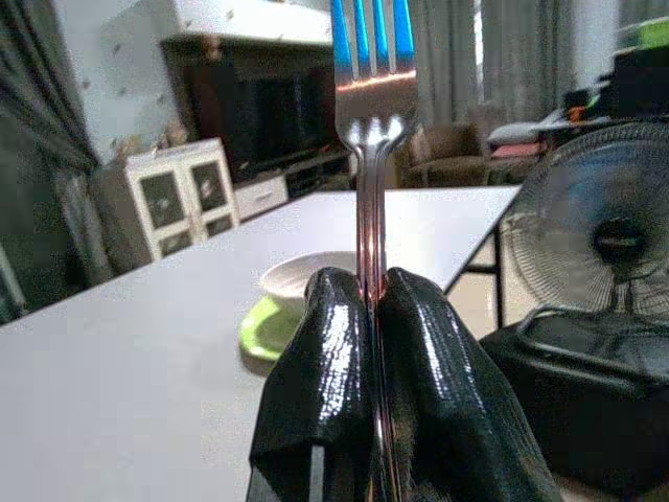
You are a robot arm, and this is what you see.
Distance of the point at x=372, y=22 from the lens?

121 mm

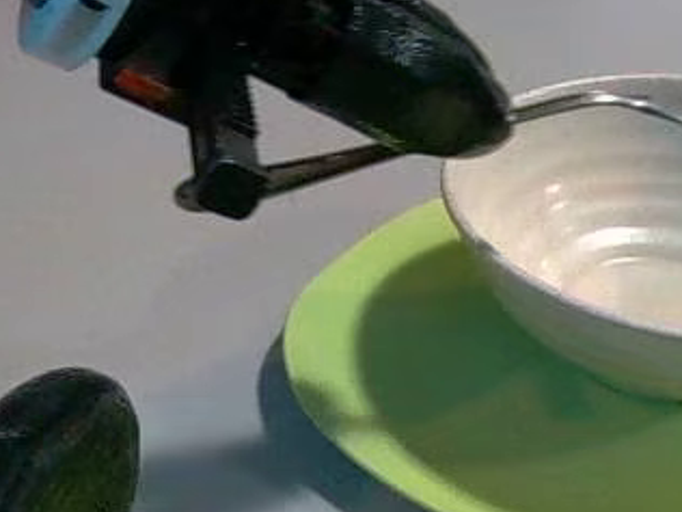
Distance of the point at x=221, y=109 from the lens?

174 mm

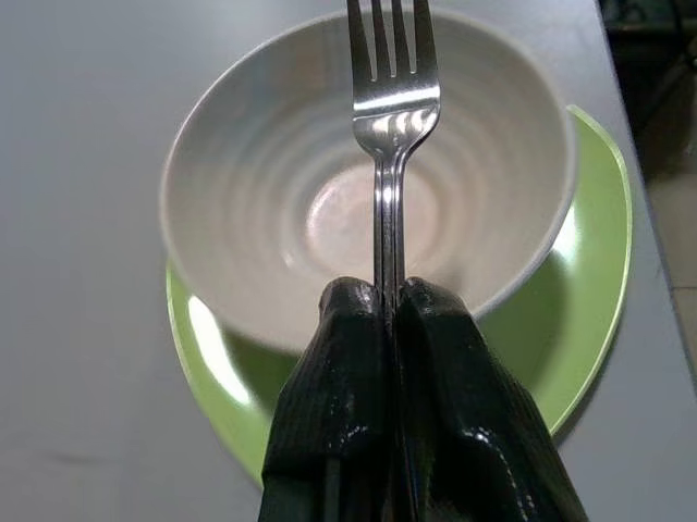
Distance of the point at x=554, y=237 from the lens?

139 mm

